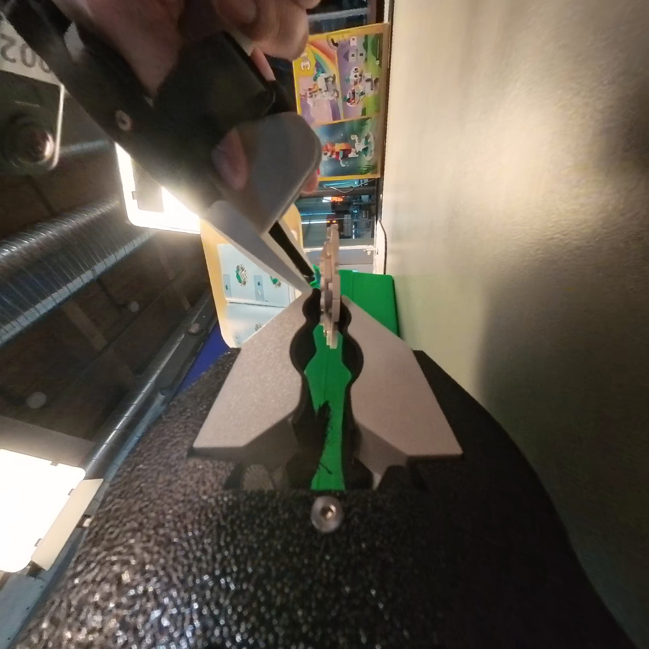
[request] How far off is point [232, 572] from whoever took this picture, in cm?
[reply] 4.3
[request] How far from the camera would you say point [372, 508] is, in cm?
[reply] 5.0
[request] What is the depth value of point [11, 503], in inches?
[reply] 24.9
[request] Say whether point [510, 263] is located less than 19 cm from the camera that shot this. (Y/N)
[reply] Y
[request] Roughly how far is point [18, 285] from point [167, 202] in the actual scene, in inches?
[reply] 71.9
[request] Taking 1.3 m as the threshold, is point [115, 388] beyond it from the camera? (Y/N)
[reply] Y
